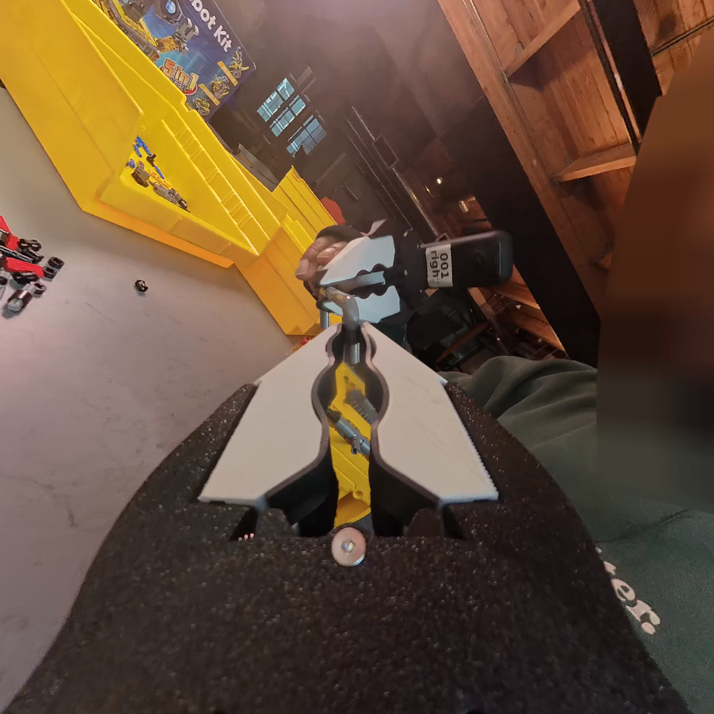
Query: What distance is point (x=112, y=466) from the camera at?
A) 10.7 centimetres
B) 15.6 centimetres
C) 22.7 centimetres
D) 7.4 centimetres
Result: B) 15.6 centimetres
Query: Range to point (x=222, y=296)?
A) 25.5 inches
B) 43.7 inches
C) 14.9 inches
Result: C) 14.9 inches
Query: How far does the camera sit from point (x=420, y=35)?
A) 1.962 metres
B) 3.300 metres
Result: B) 3.300 metres
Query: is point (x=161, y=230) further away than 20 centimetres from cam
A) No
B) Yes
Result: B) Yes
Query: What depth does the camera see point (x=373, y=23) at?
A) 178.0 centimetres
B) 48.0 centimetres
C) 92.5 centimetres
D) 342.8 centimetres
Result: D) 342.8 centimetres
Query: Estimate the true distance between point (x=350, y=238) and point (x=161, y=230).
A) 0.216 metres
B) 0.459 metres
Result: A) 0.216 metres
